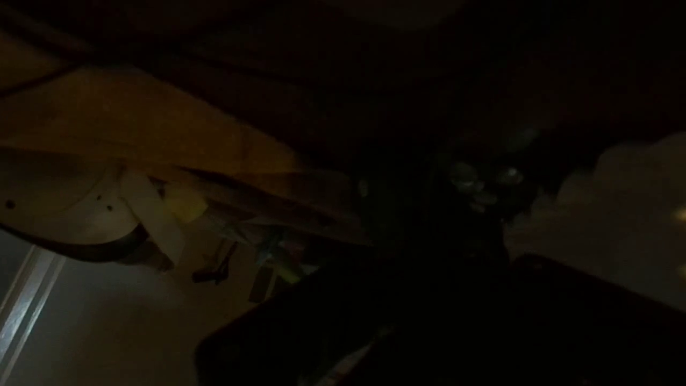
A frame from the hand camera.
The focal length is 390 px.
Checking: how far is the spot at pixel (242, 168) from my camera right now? 0.239 m
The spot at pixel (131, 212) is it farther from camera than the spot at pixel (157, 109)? yes
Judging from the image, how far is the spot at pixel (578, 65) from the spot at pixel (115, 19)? 0.188 m
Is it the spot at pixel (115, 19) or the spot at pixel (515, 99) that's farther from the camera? the spot at pixel (115, 19)
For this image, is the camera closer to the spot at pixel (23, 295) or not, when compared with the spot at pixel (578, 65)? no
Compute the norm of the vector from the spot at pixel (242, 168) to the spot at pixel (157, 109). 0.055 m
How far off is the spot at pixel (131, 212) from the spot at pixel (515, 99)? 0.300 m
